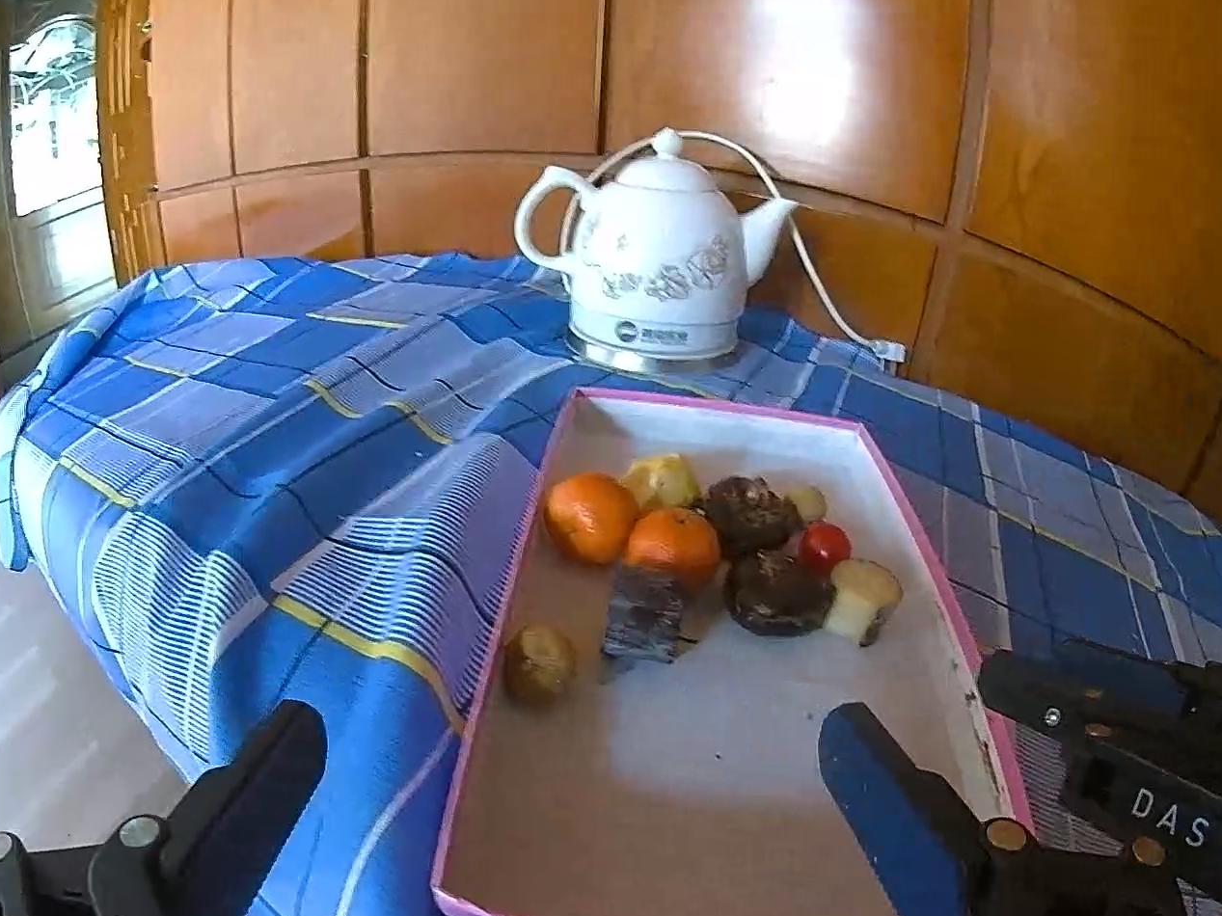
Between the tray and the tomato, the lens is nearest to the tray.
The camera sees the orange at <588, 513> at a depth of 25.4 cm.
The orange at <588, 513> measures 3.9 cm across.
